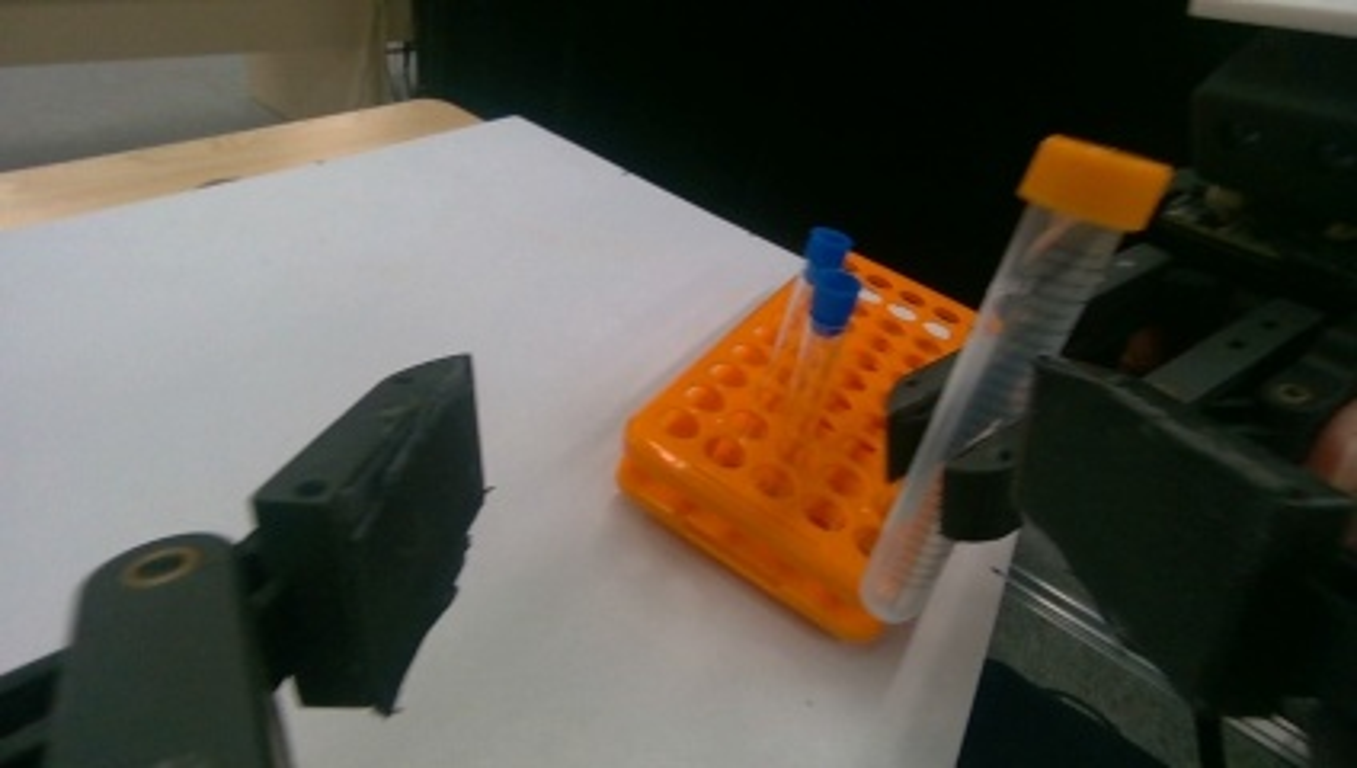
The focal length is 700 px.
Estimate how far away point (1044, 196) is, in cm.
12.0
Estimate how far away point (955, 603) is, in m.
0.308
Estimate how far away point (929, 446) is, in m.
0.146
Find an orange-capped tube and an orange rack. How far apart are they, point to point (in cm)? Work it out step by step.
Orange-capped tube: pixel (1089, 187), depth ≈ 11.5 cm
Orange rack: pixel (779, 520), depth ≈ 25.6 cm
Offset across the image ≈ 8.9 cm
Depth offset = 25.6 - 11.5 = 14.1 cm
Total distance = √(offset across the image² + depth offset²) = √(8.9² + 14.1²) = 16.7 cm
